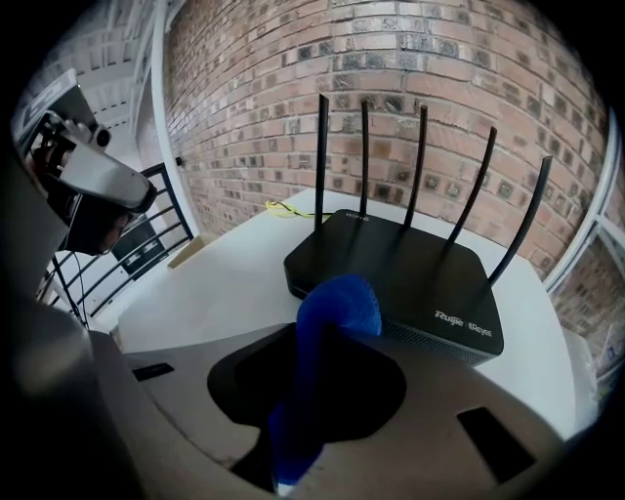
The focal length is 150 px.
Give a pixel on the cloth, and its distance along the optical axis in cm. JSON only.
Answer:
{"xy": [337, 307], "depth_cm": 10.2}

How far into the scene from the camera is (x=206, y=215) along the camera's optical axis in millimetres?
1229

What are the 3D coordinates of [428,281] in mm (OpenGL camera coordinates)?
(126, -34, -134)

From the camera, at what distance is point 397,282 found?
0.14 m

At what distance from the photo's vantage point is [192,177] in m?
1.01

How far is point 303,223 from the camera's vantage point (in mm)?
318

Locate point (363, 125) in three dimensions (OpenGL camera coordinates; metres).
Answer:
(0.080, 0.191, -0.181)

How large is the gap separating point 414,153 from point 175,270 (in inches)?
23.39

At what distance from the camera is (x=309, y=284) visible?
14.4 centimetres

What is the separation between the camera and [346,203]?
40.9cm

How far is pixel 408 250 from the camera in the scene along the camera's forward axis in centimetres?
17.3

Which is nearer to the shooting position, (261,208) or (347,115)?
(347,115)

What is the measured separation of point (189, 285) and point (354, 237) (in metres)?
0.26

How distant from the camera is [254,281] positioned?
19.8 centimetres

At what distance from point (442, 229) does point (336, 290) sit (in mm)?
379

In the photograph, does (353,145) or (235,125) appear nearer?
(353,145)

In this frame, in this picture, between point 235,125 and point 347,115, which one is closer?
point 347,115

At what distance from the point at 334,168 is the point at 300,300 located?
16.84 inches
